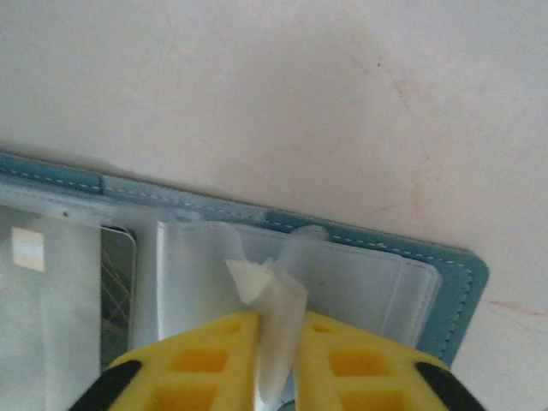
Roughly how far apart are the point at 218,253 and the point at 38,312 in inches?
2.13

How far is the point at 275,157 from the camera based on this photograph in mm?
82

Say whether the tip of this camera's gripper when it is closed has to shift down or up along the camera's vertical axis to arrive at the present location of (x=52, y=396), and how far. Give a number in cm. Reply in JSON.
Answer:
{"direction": "down", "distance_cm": 2.4}

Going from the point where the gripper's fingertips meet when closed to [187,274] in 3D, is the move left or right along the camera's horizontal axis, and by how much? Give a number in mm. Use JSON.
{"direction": "left", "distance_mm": 23}

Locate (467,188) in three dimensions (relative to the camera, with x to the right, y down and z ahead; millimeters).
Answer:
(47, -4, 81)

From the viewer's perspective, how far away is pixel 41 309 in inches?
3.58

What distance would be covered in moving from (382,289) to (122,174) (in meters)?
0.074

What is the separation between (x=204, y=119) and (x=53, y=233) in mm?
47

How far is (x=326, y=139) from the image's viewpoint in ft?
0.263

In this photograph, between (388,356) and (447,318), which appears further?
(447,318)

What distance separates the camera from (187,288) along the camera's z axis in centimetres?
8.5

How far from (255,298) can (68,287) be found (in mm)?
49

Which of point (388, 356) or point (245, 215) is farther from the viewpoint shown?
point (245, 215)

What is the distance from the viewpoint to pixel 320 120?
0.258 ft

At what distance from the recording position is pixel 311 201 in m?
0.085

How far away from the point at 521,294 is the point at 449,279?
22 millimetres

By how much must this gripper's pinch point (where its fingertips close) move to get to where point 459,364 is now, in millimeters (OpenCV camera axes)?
(54, 13, 4)

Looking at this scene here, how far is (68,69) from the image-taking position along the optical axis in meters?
0.079

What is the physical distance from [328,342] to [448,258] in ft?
0.126

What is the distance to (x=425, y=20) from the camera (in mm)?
70

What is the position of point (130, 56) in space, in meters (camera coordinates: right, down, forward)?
(-0.033, -0.034, 0.077)

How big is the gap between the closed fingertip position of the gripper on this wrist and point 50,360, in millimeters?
67

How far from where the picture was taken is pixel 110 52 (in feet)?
0.254

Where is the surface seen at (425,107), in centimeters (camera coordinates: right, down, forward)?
(3.5, -2.2, 7.6)
